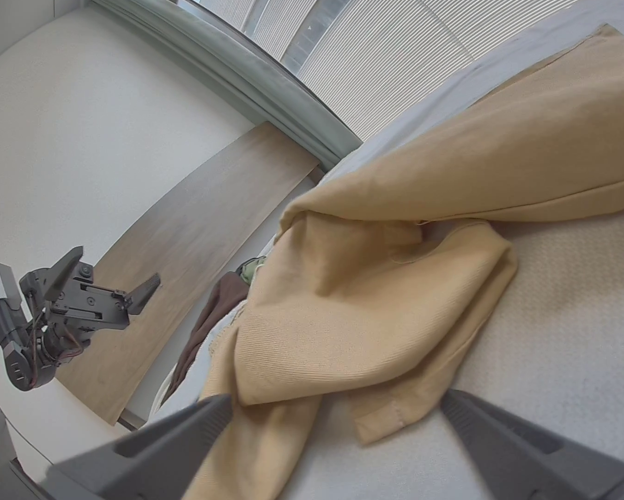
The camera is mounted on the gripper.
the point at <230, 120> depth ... 1.28 meters
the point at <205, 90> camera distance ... 1.25 meters
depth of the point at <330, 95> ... 1.13 meters
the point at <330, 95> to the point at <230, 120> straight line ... 0.57 meters
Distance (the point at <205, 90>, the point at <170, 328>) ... 1.32 meters
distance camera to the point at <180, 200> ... 0.94 meters
